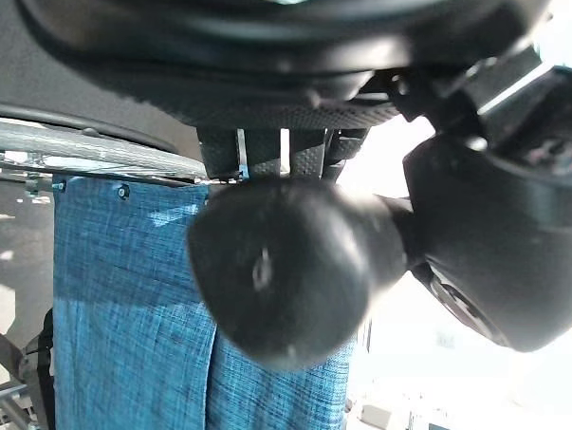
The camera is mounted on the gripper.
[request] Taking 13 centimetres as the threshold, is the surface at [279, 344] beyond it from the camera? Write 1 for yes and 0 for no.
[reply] 0
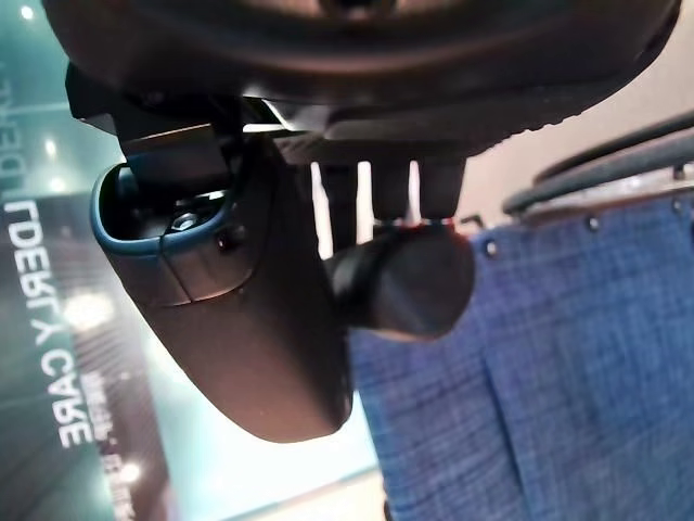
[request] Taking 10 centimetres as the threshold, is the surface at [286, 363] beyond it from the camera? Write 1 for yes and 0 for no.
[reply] 0
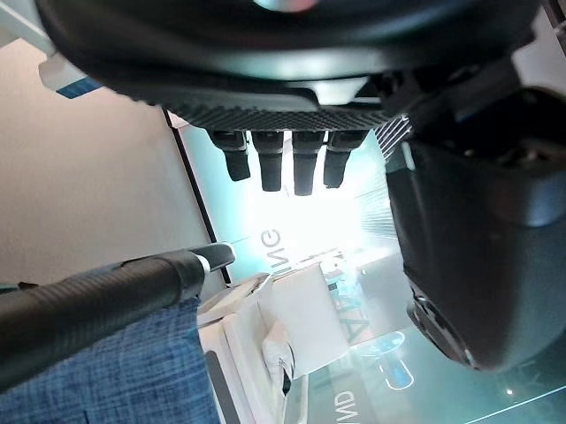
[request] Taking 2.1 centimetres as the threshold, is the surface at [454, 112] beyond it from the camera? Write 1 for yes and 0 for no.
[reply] 1
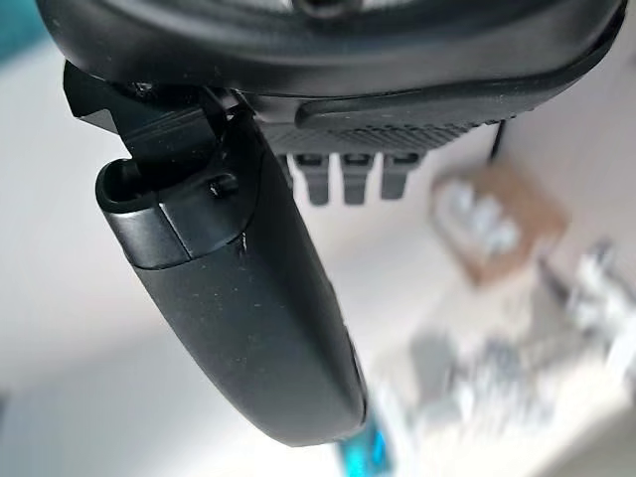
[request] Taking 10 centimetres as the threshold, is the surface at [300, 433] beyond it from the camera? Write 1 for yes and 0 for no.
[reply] 0
